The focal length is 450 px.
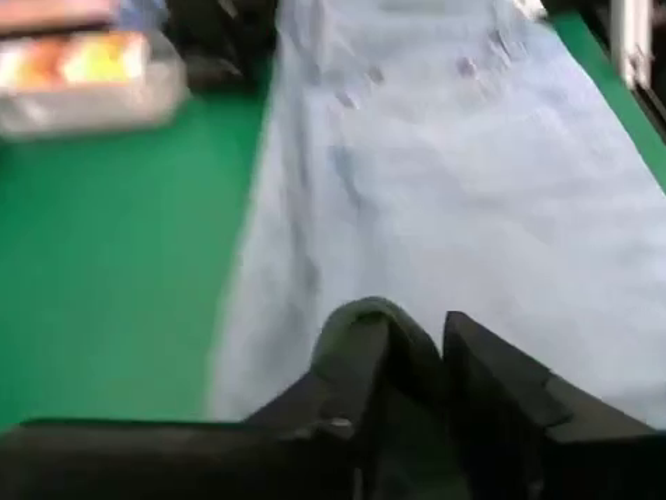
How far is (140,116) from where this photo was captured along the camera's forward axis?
37.9 cm

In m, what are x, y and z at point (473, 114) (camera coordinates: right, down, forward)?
(0.098, -0.094, 0.308)

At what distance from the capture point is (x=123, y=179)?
0.359m

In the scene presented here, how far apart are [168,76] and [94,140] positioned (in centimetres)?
8.2

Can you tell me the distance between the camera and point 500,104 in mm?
310

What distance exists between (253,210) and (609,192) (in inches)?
8.50

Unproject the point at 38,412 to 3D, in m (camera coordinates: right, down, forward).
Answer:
(-0.169, 0.094, 0.268)

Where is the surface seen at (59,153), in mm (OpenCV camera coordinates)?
(-223, -79, 381)

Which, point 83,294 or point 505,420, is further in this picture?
point 83,294

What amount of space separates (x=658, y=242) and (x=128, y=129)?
393 mm

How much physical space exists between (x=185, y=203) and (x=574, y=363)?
27.5 cm

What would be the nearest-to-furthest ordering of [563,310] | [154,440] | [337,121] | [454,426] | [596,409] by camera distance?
[154,440], [596,409], [454,426], [563,310], [337,121]

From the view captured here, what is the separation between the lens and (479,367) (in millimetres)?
74

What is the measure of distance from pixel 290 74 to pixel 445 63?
11.6 cm

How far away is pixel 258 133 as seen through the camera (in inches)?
14.67

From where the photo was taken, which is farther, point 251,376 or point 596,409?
point 251,376

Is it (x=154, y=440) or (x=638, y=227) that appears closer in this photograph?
(x=154, y=440)

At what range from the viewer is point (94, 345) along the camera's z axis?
0.287 m

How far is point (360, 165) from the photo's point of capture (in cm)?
29.2

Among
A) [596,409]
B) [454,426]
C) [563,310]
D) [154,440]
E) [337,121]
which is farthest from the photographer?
[337,121]

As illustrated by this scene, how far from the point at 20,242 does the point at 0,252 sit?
0.014m

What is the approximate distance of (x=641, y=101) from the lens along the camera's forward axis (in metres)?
0.351

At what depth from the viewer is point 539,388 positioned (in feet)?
0.215
